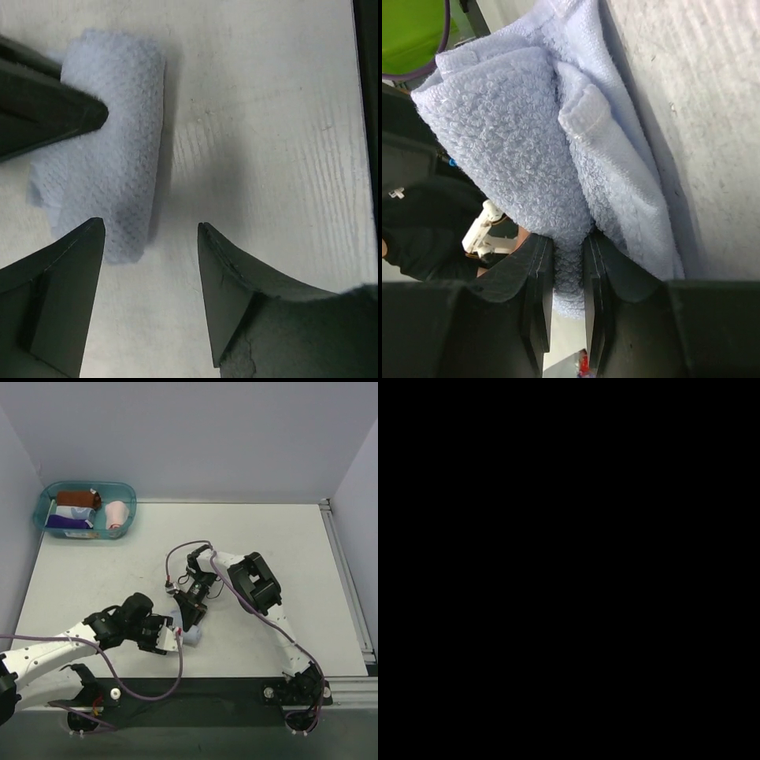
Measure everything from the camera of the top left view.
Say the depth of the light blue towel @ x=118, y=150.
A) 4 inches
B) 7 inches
B
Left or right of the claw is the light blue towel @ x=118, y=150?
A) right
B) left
B
